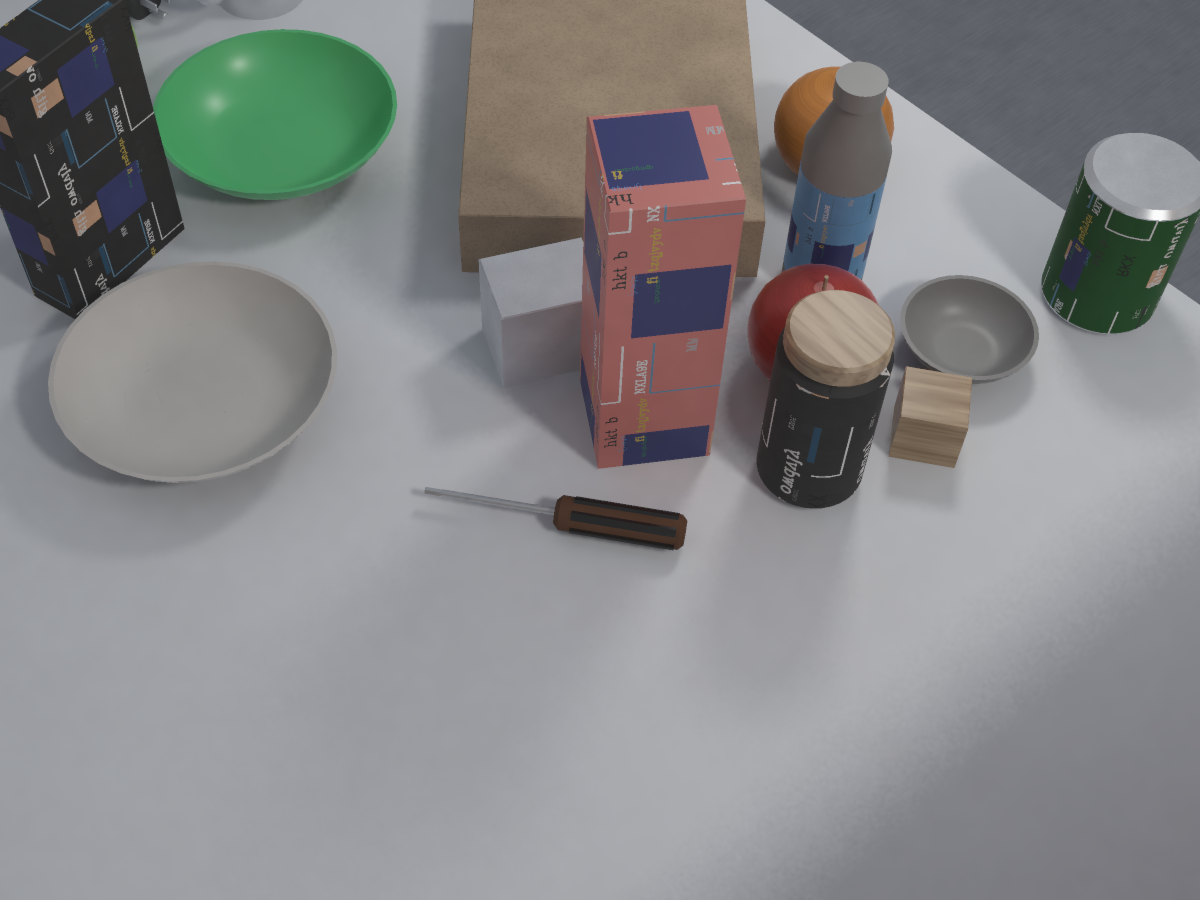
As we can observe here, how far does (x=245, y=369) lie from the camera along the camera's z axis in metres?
0.963

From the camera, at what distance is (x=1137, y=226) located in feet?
3.031

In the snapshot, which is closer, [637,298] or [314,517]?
[637,298]

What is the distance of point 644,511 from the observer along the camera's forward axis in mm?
888

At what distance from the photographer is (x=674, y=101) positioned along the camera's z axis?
3.434ft

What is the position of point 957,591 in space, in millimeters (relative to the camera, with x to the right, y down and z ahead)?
(201, 80, 888)

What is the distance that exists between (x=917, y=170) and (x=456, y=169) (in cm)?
31.8

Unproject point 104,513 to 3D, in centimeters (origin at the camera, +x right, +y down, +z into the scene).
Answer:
(-28.4, 3.6, 90.3)

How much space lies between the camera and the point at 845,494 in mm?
909

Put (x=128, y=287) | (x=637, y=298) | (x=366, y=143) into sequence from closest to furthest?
(x=637, y=298) < (x=128, y=287) < (x=366, y=143)

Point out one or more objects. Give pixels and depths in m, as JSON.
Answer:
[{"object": "can", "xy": [1122, 232], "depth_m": 0.931}]

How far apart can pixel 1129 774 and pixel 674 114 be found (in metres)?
0.417

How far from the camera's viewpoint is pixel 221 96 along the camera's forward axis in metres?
1.094

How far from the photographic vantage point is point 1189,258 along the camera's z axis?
78.75 inches

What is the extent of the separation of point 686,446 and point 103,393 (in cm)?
34.9

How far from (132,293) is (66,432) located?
4.43 inches

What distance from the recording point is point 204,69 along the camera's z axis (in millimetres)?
1087

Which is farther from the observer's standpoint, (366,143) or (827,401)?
(366,143)
